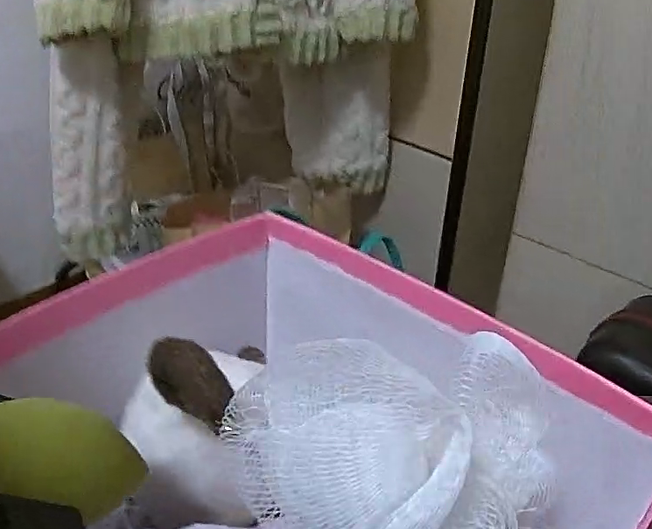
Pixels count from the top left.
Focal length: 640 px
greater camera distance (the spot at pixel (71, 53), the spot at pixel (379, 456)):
The spot at pixel (71, 53)
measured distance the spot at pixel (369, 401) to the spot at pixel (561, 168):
81.0 centimetres
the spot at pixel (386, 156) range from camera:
118.2 centimetres
